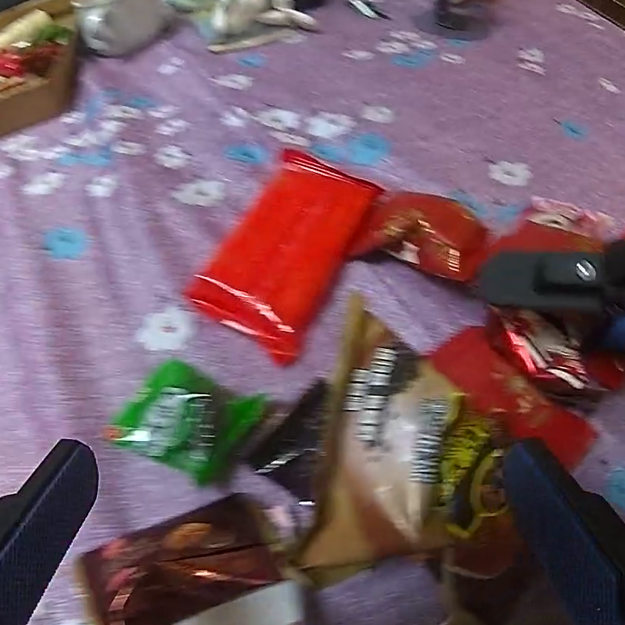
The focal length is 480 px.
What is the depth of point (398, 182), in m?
0.261
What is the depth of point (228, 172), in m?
0.271
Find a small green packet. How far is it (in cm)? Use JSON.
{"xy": [186, 422], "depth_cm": 16.8}
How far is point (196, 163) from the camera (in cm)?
27.9
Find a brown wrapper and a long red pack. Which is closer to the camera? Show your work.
Brown wrapper: at (156, 577), depth ≈ 12.9 cm
Long red pack: at (264, 285), depth ≈ 20.7 cm
Compare the depths: 12.9 < 20.7
Closer to the camera: brown wrapper
